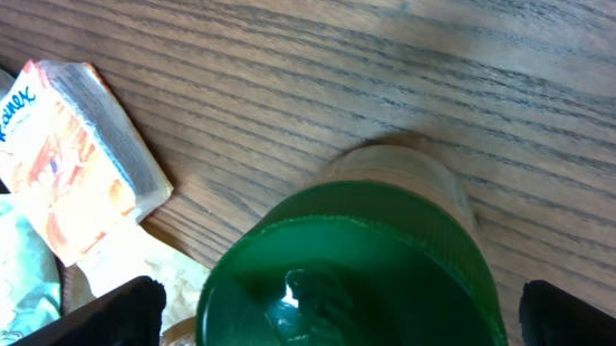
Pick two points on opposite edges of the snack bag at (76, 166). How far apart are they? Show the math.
Real size ≈ 7.5 cm
Endpoints: (18, 79), (117, 228)
Size in pixels = √((117 - 18)² + (228 - 79)²) = 179 px
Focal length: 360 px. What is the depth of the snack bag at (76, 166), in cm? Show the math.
Distance from the camera = focal length × real size / size in pixels = 360 × 7.5 / 179 = 15.1 cm
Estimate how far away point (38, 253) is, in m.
0.18
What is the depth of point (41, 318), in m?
0.20
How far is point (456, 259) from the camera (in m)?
0.07
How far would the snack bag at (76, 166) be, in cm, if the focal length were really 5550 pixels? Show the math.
Distance from the camera = focal length × real size / size in pixels = 5550 × 7.5 / 179 = 232.5 cm
